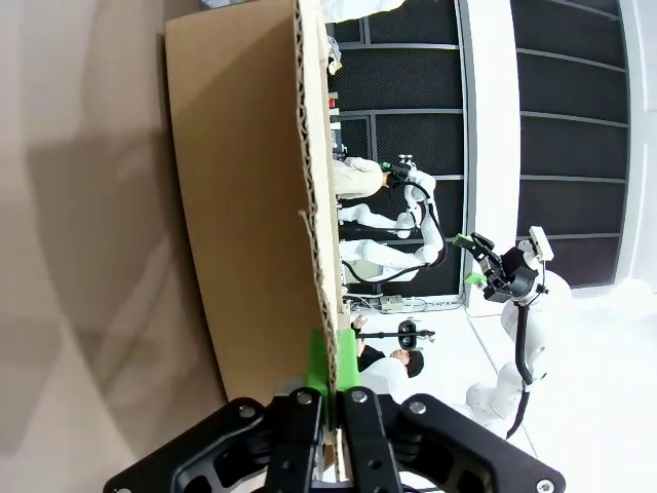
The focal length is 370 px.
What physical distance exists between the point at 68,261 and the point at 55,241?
1.0 centimetres

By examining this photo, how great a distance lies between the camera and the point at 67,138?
4.85 inches

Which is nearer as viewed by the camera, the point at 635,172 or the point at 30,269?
the point at 30,269

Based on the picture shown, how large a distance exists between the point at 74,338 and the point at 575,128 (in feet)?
18.707

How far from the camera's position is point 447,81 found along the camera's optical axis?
421.2 cm

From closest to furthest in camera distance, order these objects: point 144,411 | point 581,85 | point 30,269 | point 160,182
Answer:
point 30,269
point 144,411
point 160,182
point 581,85

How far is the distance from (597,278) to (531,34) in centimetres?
401.2

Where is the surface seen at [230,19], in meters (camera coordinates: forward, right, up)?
(0.183, -0.057, 0.136)

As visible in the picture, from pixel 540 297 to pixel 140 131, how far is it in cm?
74.0

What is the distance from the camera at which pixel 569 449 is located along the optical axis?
259.0cm

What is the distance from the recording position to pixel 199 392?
0.799 ft

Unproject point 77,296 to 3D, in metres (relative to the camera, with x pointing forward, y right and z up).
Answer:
(0.130, -0.104, -0.018)

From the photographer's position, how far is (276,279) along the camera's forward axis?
0.217m

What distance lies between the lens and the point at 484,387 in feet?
3.316

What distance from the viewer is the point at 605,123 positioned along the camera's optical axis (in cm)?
416.5

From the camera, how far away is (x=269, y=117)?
18.6cm

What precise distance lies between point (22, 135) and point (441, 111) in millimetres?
4855

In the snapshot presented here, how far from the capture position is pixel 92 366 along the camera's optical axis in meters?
0.135

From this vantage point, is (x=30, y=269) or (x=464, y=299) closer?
(x=30, y=269)

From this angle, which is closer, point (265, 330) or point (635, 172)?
point (265, 330)

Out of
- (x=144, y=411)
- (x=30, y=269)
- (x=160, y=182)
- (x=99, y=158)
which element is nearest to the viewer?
(x=30, y=269)

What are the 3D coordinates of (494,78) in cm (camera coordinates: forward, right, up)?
(392.2, 204.2, 213.2)

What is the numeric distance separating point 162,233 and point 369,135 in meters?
4.615
